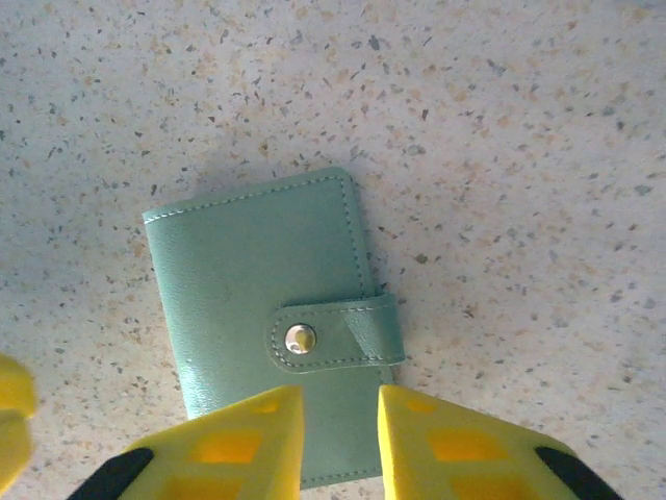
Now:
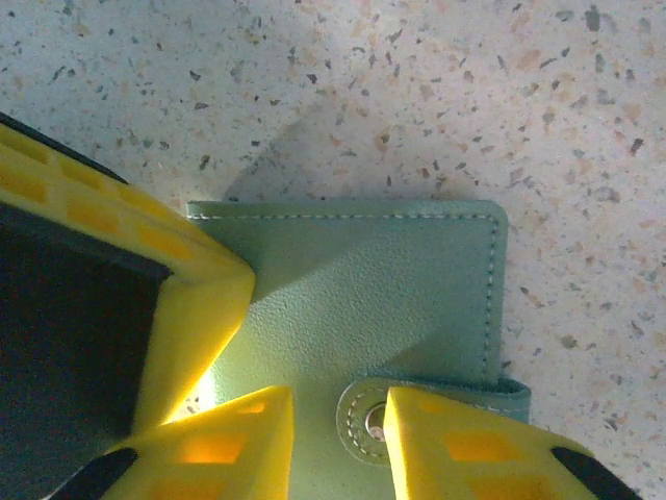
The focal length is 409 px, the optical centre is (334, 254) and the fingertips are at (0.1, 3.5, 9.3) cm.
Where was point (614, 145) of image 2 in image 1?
[411, 117]
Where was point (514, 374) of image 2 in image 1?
[391, 291]
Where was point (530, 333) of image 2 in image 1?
[394, 259]
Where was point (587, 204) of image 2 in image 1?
[405, 159]
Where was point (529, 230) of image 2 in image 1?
[372, 186]
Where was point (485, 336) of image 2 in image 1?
[355, 259]
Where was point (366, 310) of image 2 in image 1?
[269, 261]
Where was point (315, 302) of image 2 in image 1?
[235, 262]
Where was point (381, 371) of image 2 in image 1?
[289, 301]
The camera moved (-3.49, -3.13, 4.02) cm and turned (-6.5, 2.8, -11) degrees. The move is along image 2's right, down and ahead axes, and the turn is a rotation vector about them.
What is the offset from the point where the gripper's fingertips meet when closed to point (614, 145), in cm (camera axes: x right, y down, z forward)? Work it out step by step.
Match in image 1: (411, 117)
Lens distortion: small
Without the rotation = (411, 117) rotated by (6.5, -2.8, 11) degrees = (423, 81)
Disparity in x = 423 - 614 = -191 px
Pixels from centre = 423 - 334 = 89 px
Depth = (focal length * move right - pixels from centre * move ahead) / disparity = (409 * (-3.49) - 89 * 4.02) / (-191) = (-1427.41 - 357.78) / (-191) = -1785.19 / (-191) = 9.3 cm
Right of the camera = (x - centre x) * depth / focal length = (614 - 334) * 9.3 / 409 = 6.4 cm
Down from the camera = (y - centre y) * depth / focal length = (145 - 254) * 9.3 / 409 = -2.5 cm
Offset = (right, down, depth) - fingertips = (6.4, -2.5, 9.3) - (0.1, 3.5, 9.3) = (6.3, -6.0, 0.0) cm
Between the fingers? no
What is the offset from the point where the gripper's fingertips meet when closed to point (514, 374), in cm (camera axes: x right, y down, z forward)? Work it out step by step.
Match in image 1: (391, 291)
Lens distortion: small
Without the rotation = (391, 291) rotated by (6.5, -2.8, 11) degrees = (367, 253)
Disparity in x = 367 - 514 = -147 px
Pixels from centre = 367 - 334 = 33 px
Depth = (focal length * move right - pixels from centre * move ahead) / disparity = (409 * (-3.49) - 33 * 4.02) / (-147) = (-1427.41 - 132.66) / (-147) = -1560.07 / (-147) = 10.6 cm
Right of the camera = (x - centre x) * depth / focal length = (514 - 334) * 10.6 / 409 = 4.7 cm
Down from the camera = (y - centre y) * depth / focal length = (374 - 254) * 10.6 / 409 = 3.1 cm
Offset = (right, down, depth) - fingertips = (4.7, 3.1, 10.6) - (0.1, 3.5, 9.3) = (4.6, -0.4, 1.3) cm
Between the fingers? maybe
